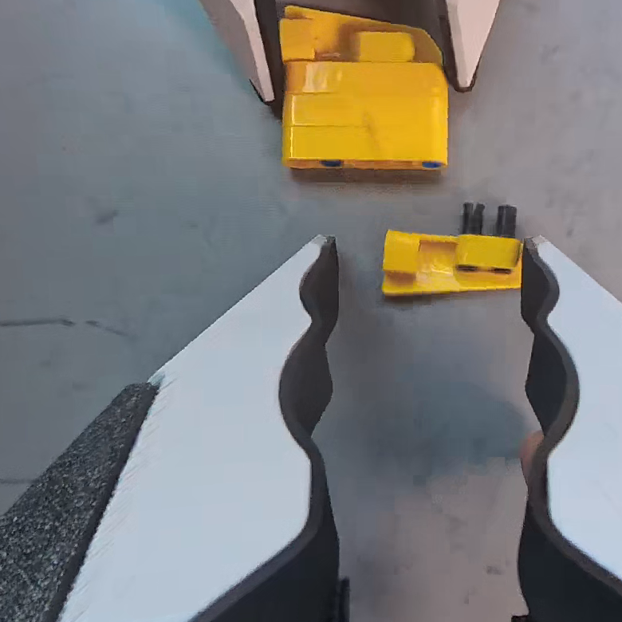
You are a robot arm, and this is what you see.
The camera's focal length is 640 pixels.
Operator: Roughly how far is the spot at pixel (191,529) from the spot at pixel (265,45) in the actual scene? Give it in cm.
Robot: 10.8
Operator: Of the spot at pixel (191,529) and the spot at pixel (265,45), which lies nearer to the camera?
Robot: spot at pixel (191,529)
Operator: Would you say the spot at pixel (563,564) lies more than 10 centimetres from where the camera is? Write 1 for yes and 0 for no.
Robot: 0
Operator: How far away from the viewer does the spot at pixel (359,621) sit? Give it in cm.
Robot: 15.3
